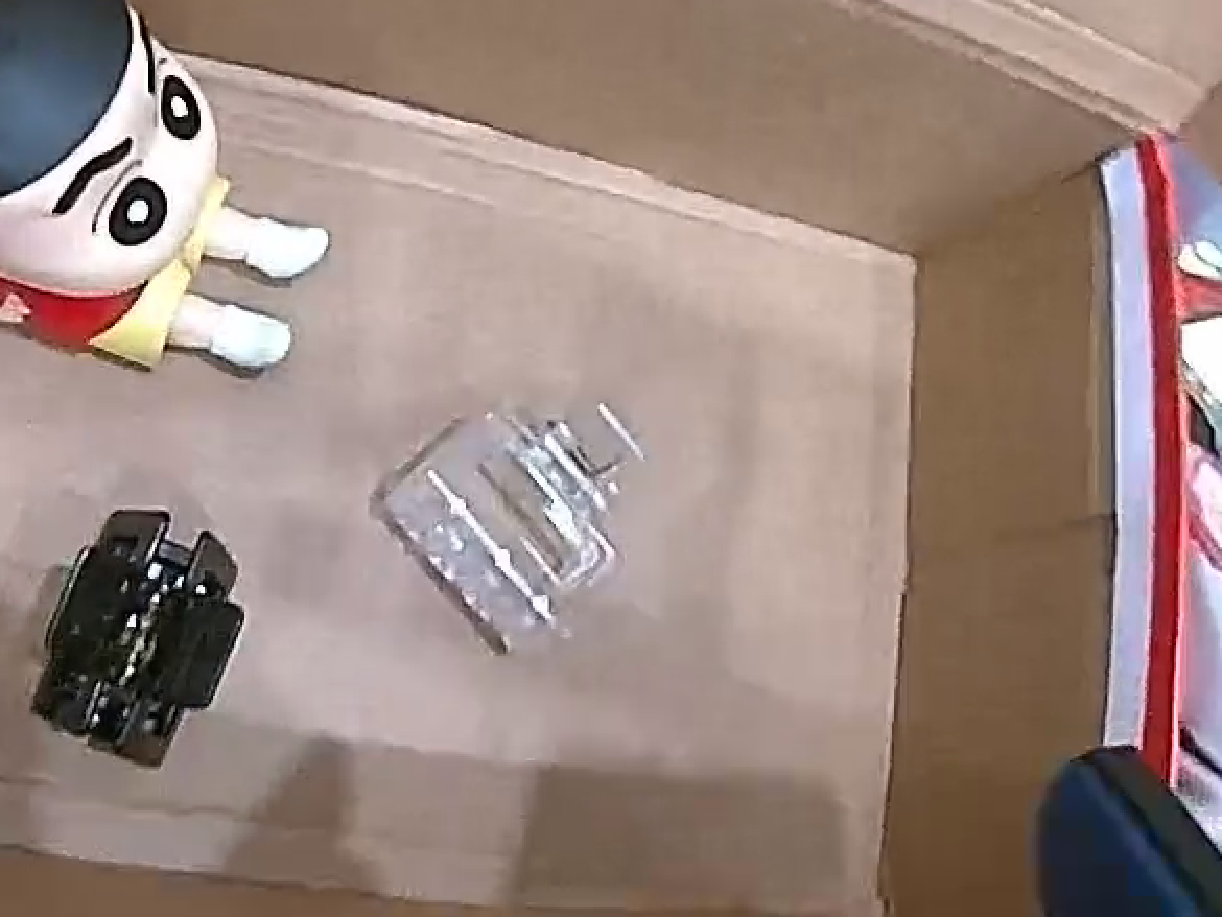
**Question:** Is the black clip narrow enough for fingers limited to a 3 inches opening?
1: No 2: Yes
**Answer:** 2: Yes

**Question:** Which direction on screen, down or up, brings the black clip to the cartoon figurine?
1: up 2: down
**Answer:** 1: up

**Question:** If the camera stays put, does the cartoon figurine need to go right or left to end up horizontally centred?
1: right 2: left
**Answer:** 1: right

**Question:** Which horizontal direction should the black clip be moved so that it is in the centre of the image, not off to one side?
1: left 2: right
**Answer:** 2: right

